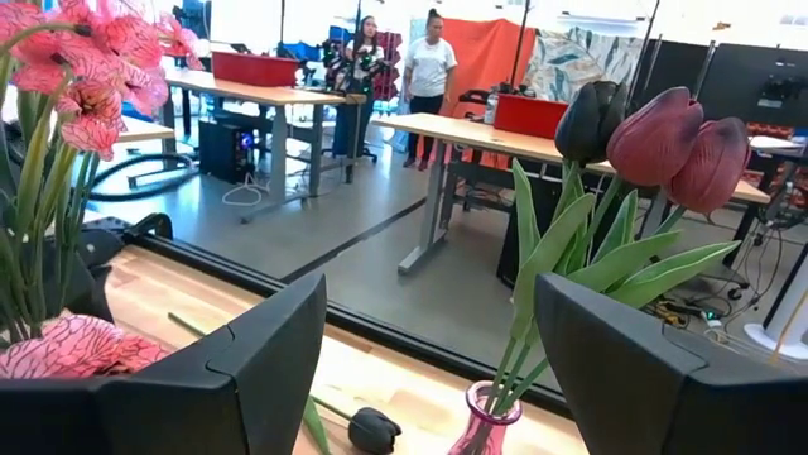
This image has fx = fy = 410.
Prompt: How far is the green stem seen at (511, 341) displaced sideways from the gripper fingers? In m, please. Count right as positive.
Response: 0.060

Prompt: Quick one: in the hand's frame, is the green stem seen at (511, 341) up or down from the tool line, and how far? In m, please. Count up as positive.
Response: -0.107

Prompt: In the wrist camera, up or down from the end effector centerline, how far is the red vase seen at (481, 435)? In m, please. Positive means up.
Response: -0.154

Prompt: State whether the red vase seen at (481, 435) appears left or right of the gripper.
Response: right

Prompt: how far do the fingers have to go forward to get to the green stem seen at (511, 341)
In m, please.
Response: 0.123

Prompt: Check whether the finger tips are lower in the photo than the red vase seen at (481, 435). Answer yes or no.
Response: no

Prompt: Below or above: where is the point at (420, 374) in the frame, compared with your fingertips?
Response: below

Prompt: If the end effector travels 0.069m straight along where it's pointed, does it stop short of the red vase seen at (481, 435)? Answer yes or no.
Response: yes

